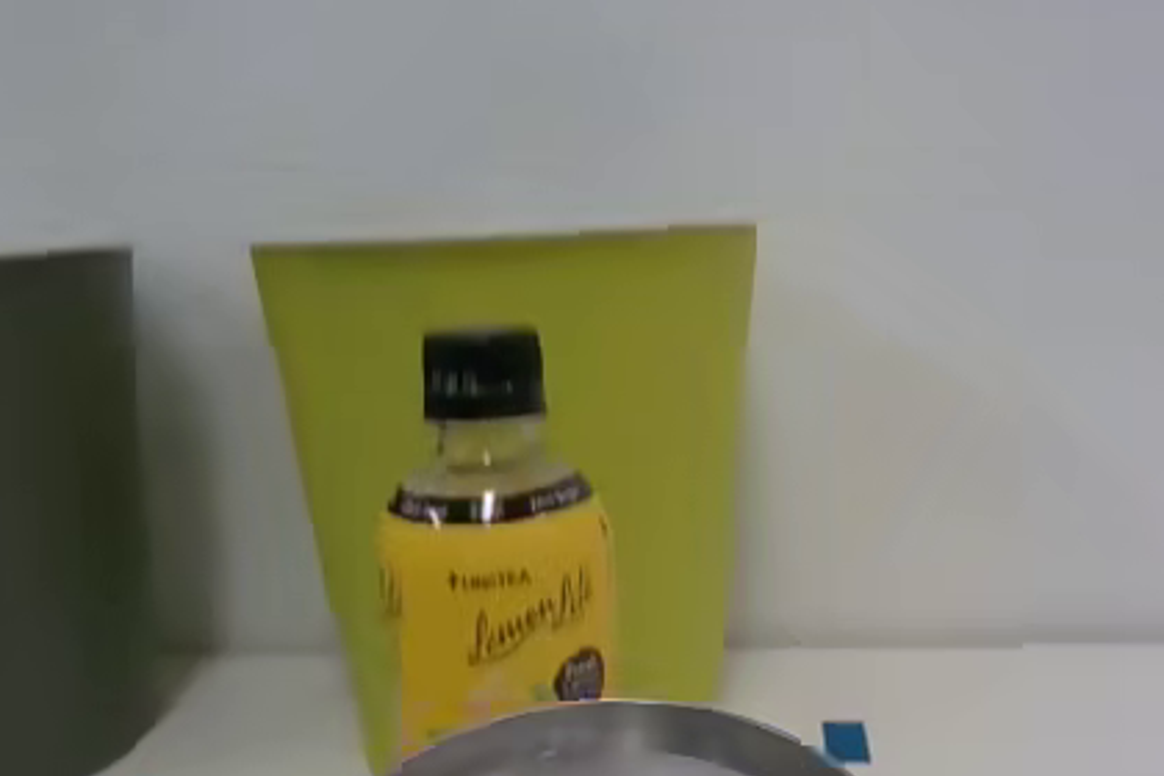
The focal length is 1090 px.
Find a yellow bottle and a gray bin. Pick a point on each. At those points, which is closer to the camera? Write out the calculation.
Yellow bottle: at (491, 575), depth ~ 26.5 cm
Gray bin: at (54, 563), depth ~ 44.7 cm
Compare the depths: 26.5 < 44.7
Closer to the camera: yellow bottle
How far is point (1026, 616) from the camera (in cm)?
58.0
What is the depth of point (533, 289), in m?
0.344
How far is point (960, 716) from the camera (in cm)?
50.5
